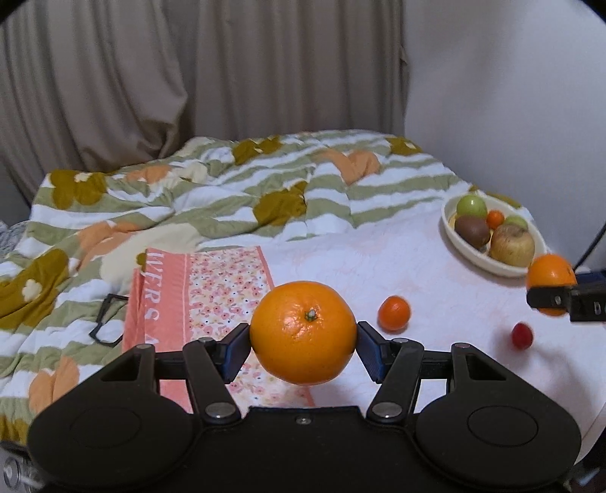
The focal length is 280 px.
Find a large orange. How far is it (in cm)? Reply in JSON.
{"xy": [302, 325], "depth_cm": 13.0}
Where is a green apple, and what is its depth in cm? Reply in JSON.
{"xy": [470, 204], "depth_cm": 39.5}
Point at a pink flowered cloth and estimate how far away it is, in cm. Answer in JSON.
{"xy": [184, 298], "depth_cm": 33.7}
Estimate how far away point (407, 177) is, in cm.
91.8
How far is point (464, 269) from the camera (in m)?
0.36
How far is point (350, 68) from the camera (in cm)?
121.4
